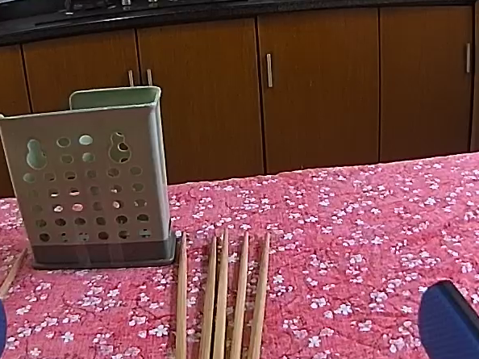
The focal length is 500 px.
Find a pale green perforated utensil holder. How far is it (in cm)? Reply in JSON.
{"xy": [90, 180], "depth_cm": 38.9}
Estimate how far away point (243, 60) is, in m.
1.557
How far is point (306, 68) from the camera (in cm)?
158.0
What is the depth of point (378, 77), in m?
1.606
